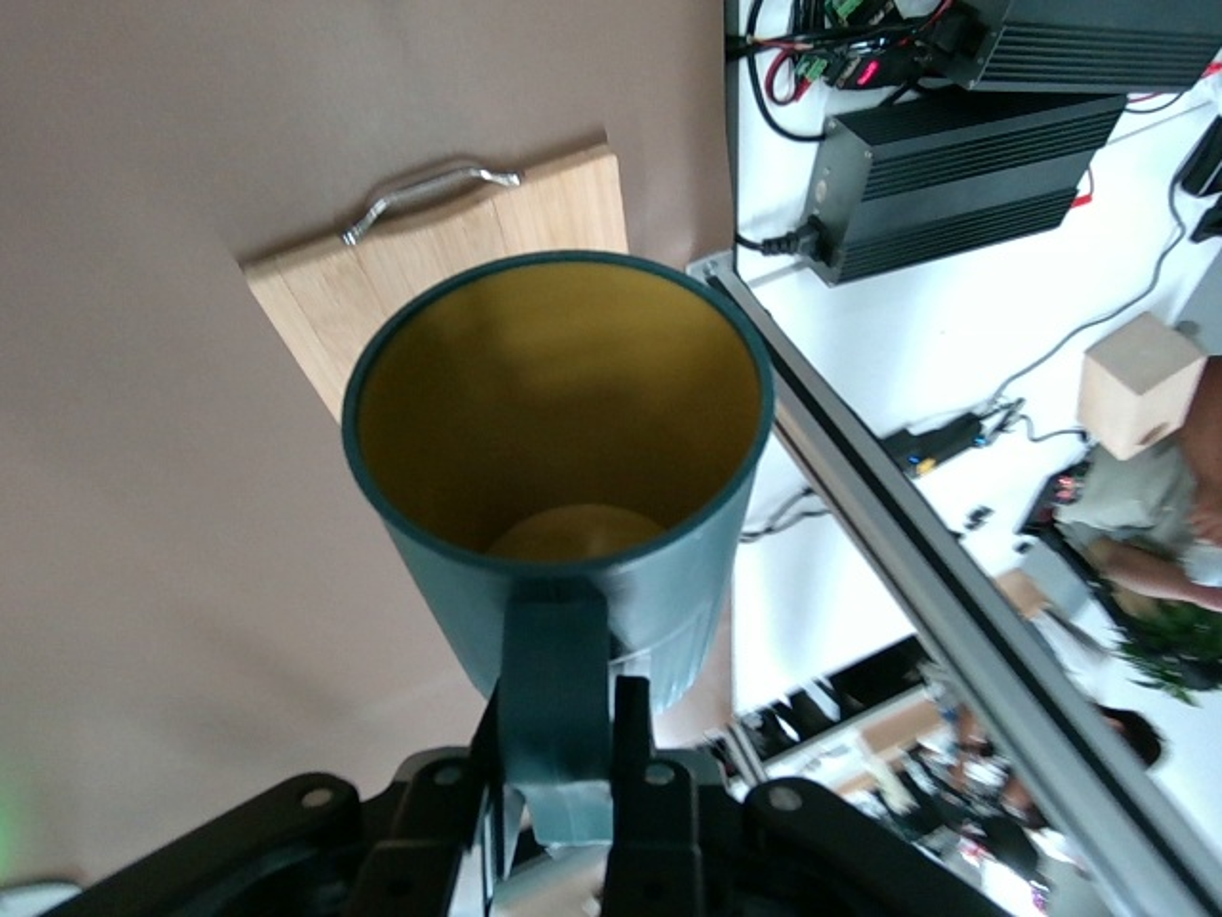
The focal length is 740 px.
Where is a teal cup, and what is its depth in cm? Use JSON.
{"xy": [558, 419], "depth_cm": 18.9}
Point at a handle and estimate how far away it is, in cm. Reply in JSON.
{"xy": [464, 172], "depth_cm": 45.0}
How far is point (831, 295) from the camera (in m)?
0.688
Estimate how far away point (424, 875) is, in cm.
8.9
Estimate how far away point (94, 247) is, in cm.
40.2
